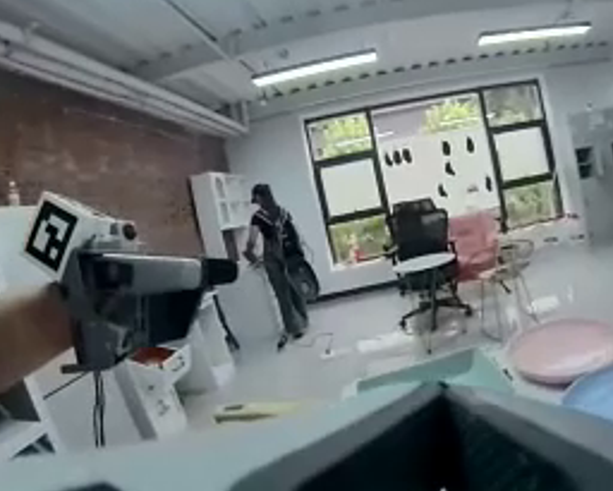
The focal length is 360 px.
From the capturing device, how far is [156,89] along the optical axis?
3.310 metres

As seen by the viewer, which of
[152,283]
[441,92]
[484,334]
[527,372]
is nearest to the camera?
[152,283]

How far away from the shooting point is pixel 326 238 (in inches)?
199.45

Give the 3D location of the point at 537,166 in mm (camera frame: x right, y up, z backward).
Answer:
(2889, 1018, -3901)

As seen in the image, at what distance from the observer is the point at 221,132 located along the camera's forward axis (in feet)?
16.634

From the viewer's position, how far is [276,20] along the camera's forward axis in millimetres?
3047

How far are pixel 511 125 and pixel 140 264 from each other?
15.677ft

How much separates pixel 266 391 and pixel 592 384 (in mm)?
2800

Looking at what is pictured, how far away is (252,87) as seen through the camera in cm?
459.3

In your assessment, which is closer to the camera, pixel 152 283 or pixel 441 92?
pixel 152 283

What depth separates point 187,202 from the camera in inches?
172.66

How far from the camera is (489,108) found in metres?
4.030

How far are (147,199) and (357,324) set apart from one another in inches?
96.12

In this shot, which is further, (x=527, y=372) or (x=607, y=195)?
(x=607, y=195)

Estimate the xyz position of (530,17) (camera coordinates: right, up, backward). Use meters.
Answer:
(2.256, 2.553, -2.974)

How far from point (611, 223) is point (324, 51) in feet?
13.718

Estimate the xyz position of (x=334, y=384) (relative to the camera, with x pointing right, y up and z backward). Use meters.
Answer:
(0.165, -1.051, -2.755)

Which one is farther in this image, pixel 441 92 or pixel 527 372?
pixel 441 92

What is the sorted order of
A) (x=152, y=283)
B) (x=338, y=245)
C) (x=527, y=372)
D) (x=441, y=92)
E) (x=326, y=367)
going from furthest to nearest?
1. (x=338, y=245)
2. (x=441, y=92)
3. (x=326, y=367)
4. (x=527, y=372)
5. (x=152, y=283)

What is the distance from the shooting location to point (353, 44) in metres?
3.655

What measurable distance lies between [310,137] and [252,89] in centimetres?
97.3

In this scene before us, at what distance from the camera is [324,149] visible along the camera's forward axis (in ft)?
16.014

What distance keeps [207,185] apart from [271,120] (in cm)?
139.4
